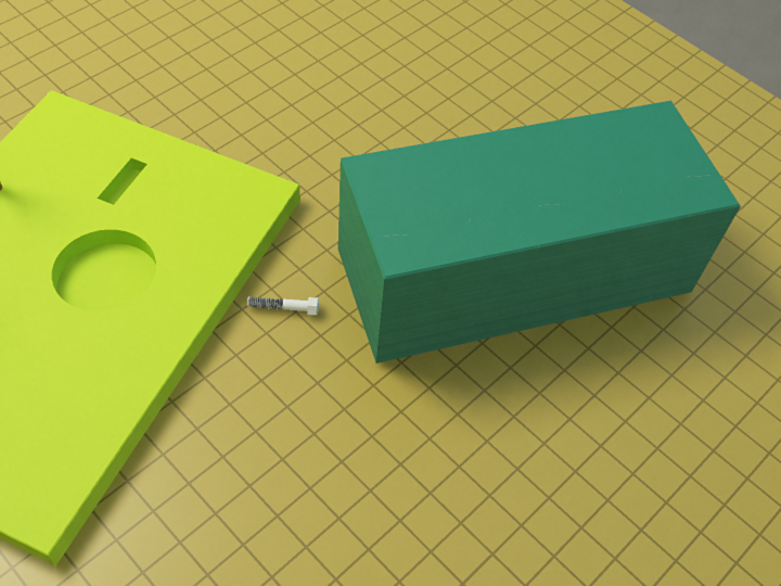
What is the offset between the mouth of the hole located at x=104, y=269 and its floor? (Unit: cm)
1.1 centimetres

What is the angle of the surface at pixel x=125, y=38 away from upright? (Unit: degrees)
90 degrees

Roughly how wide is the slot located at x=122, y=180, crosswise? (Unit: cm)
0.9 centimetres

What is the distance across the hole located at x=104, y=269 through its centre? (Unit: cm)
4.6 centimetres

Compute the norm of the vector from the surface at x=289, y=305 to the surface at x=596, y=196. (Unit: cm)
14.5 centimetres

